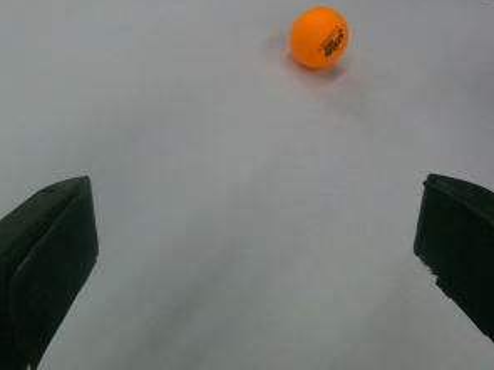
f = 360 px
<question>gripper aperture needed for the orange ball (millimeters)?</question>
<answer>Approximately 37mm</answer>
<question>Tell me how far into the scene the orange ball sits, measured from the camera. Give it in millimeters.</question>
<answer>Approximately 235mm</answer>
